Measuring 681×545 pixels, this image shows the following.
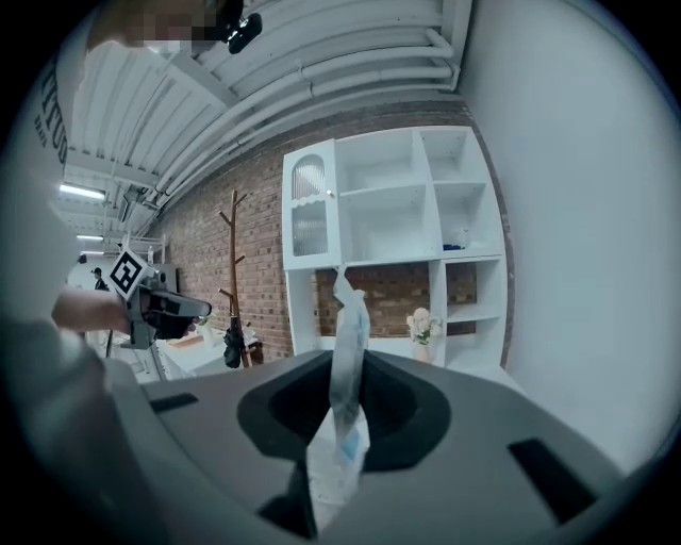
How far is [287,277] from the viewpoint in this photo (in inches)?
30.06

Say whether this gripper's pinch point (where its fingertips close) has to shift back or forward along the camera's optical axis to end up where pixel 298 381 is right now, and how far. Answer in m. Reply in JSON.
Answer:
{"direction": "back", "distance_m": 0.040}

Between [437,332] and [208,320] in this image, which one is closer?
[437,332]

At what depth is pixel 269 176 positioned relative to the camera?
117.5 centimetres

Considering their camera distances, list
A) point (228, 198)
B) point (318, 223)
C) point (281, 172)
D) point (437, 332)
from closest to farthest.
point (437, 332) → point (318, 223) → point (281, 172) → point (228, 198)

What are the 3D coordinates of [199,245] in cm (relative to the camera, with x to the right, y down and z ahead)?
(-165.3, -29.1, 145.1)

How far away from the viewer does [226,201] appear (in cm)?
132.6

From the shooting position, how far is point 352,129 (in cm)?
98.9

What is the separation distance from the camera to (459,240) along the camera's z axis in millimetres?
659

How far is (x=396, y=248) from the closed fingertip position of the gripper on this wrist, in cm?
81.3

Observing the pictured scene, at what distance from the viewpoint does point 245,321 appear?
125.1 centimetres

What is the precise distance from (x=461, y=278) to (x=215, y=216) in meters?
2.187

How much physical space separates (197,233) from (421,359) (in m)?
2.393

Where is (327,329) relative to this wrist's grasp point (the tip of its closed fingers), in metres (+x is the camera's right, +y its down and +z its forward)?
(-0.113, 0.342, 0.939)

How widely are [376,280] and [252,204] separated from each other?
46.97 inches

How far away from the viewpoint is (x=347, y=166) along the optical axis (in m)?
0.883

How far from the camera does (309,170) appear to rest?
2.363 ft

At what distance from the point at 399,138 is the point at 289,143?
98.8 cm

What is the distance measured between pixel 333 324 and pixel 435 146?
1.220m

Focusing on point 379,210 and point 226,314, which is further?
point 226,314

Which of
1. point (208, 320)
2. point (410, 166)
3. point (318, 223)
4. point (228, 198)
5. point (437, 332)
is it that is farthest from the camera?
point (228, 198)

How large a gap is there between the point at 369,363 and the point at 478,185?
2.805 feet

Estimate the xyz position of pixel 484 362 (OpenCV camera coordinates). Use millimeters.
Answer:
(663, 435, 557)

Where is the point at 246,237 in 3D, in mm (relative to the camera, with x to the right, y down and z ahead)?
(-840, -281, 1233)

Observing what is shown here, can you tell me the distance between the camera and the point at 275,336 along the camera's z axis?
116.5 centimetres

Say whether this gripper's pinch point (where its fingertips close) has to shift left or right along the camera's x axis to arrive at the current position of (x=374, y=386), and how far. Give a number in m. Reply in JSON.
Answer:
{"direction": "right", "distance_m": 0.024}

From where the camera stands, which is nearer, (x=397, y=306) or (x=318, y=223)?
(x=318, y=223)
